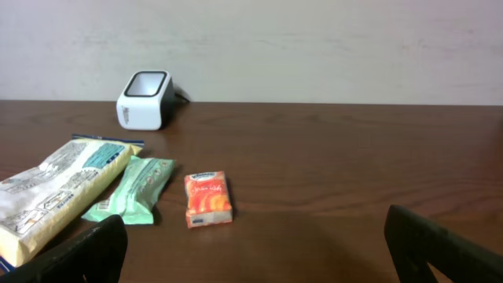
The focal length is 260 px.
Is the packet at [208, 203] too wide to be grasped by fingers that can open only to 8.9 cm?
no
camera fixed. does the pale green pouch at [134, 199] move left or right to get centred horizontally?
right
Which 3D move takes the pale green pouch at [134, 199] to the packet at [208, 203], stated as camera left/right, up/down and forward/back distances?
8.6 cm to the right, 0.5 cm down, 0.1 cm back
